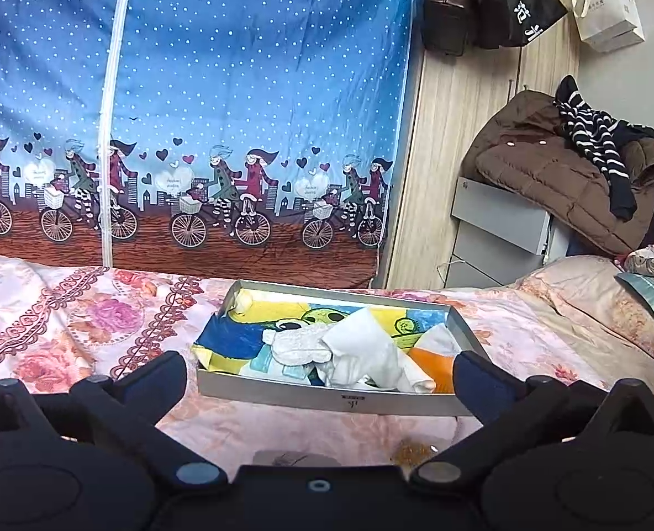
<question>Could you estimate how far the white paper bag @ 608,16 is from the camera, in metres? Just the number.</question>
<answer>0.998</answer>
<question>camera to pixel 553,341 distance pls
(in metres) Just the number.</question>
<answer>0.663</answer>
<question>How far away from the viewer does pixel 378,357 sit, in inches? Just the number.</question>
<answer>18.3</answer>
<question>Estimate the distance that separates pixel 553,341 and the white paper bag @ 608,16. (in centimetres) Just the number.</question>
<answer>120.9</answer>
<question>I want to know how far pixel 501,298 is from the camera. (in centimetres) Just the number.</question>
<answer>82.6</answer>
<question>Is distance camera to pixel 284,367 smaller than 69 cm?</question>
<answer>Yes</answer>
